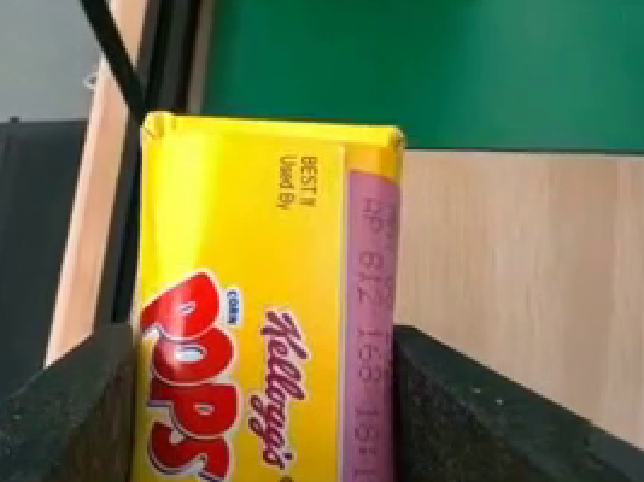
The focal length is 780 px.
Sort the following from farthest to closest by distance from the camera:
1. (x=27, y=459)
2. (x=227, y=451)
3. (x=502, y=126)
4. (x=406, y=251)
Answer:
(x=502, y=126) → (x=406, y=251) → (x=227, y=451) → (x=27, y=459)

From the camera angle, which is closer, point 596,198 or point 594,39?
point 596,198

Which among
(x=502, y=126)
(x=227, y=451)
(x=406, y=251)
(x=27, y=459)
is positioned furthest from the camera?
(x=502, y=126)

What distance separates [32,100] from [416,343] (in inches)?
50.14

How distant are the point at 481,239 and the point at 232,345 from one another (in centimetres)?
16.5

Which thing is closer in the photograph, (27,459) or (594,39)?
(27,459)

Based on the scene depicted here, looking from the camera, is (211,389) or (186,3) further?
(186,3)

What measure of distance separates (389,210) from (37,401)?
51mm

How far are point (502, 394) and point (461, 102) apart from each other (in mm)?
245

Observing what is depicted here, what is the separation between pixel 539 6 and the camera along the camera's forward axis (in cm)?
33.5

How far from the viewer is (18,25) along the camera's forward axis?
4.280 ft

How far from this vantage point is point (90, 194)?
0.289 m

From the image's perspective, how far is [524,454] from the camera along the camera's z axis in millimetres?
74

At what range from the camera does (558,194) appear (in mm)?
255

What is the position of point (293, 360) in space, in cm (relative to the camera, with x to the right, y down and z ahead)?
(-0.4, 1.4, 9.6)

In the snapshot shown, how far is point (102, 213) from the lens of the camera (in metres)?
0.286

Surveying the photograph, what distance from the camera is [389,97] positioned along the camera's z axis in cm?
32.0

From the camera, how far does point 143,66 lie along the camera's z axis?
30.8 centimetres

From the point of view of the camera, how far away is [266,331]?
0.317 ft

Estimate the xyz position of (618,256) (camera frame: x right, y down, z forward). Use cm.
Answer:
(8.6, 0.4, 24.8)

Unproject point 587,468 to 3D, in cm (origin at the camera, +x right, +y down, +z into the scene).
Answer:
(2.2, 1.9, 7.1)

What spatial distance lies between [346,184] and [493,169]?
0.164 metres

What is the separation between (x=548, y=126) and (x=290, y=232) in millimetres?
237
